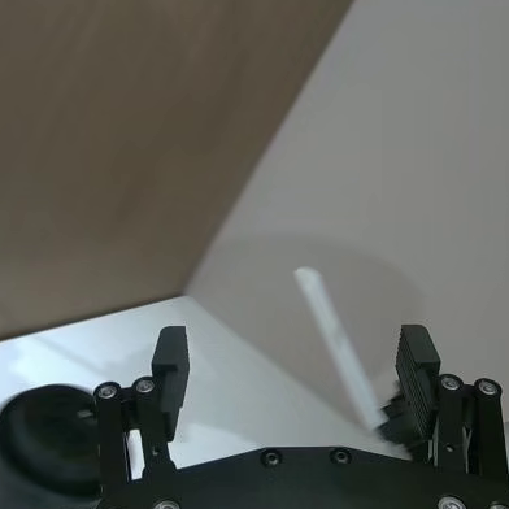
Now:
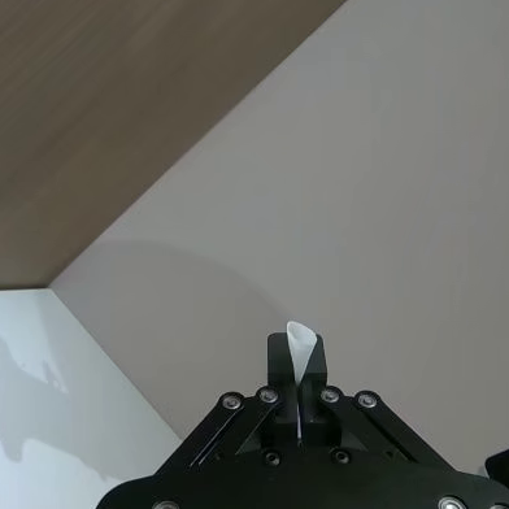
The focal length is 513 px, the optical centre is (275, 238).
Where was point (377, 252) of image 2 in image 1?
[479, 189]
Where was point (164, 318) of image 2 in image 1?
[289, 300]
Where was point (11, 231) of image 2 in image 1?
[137, 253]
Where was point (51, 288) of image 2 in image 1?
[187, 295]
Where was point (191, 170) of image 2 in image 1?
[279, 158]
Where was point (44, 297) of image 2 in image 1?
[183, 304]
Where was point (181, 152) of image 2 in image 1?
[266, 144]
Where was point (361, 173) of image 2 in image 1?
[444, 114]
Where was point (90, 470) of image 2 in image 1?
[248, 444]
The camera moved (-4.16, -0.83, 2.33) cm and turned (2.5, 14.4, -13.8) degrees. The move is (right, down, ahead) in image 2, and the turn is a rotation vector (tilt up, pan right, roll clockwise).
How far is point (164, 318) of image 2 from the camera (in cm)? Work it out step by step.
Same point in image 1: (289, 300)
Lens distortion: small
With the camera's turn undone = (289, 300) rotated by (-2.5, -14.4, 13.8) degrees = (140, 311)
Disparity in x = 140 - 164 = -24 px
Pixels from centre = 140 - 275 = -135 px
Depth = (focal length · move right - pixels from centre · move ahead) / disparity = (513 · (-4.16) - (-135) · 2.33) / (-24) = (-2134.08 - (-314.55)) / (-24) = -1819.53 / (-24) = 75.8 cm
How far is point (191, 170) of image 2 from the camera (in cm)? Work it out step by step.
Same point in image 1: (279, 158)
Lens distortion: small
With the camera's turn undone = (279, 158) rotated by (-2.5, -14.4, 13.8) degrees = (166, 167)
Disparity in x = 166 - 191 = -25 px
Pixels from centre = 166 - 275 = -109 px
Depth = (focal length · move right - pixels from centre · move ahead) / disparity = (513 · (-4.16) - (-109) · 2.33) / (-25) = (-2134.08 - (-253.97)) / (-25) = -1880.11 / (-25) = 75.2 cm
